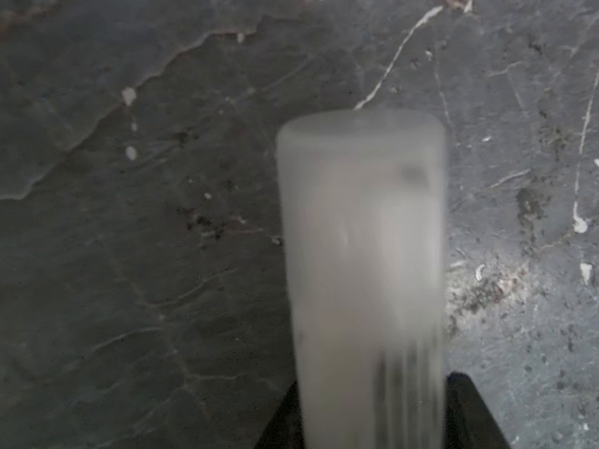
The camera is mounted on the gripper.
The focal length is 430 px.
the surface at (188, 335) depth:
3.8 inches
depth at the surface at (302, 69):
3.2 inches
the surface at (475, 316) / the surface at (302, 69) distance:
2.7 inches
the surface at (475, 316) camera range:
4.0 inches
